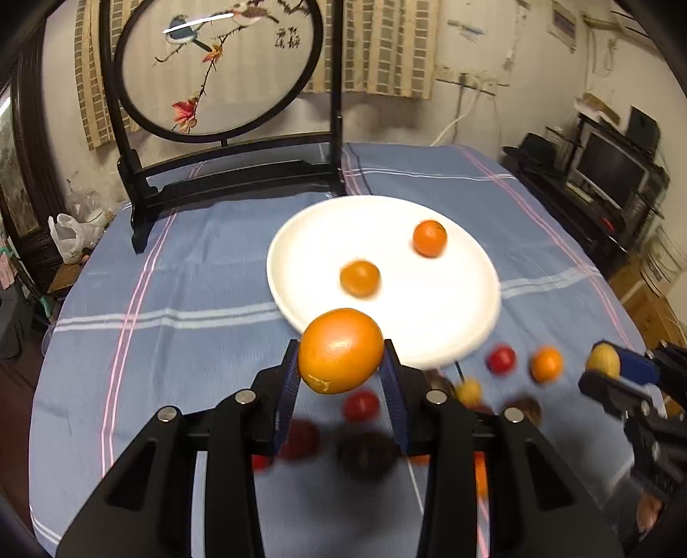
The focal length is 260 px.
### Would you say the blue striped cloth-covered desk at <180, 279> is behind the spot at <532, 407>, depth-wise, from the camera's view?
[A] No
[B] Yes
B

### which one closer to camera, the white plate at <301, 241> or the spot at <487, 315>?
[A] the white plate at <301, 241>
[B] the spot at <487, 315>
B

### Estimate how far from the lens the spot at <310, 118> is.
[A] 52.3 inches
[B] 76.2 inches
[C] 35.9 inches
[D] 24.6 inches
C

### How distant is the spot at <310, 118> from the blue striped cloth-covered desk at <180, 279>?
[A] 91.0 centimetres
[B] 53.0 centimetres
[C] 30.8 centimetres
A

